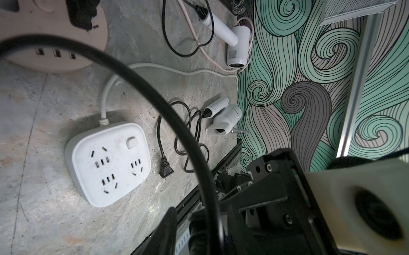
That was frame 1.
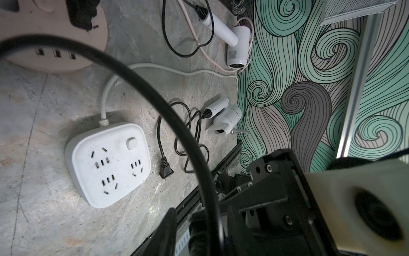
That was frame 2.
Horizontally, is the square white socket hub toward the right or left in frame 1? left
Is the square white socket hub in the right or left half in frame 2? left
